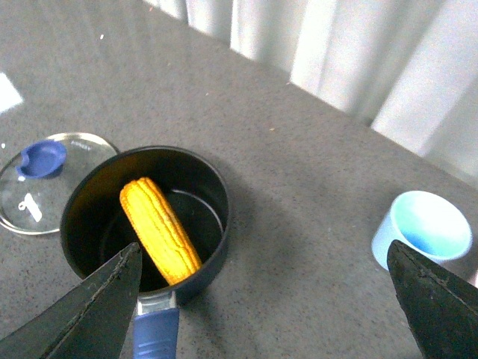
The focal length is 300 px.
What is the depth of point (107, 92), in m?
0.551
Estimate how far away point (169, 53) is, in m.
0.641
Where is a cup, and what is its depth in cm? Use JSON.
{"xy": [422, 220], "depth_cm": 33.3}
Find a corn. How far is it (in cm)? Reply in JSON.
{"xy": [160, 231], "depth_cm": 32.5}
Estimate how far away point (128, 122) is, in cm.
50.4
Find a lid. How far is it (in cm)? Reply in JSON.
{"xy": [33, 213], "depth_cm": 38.7}
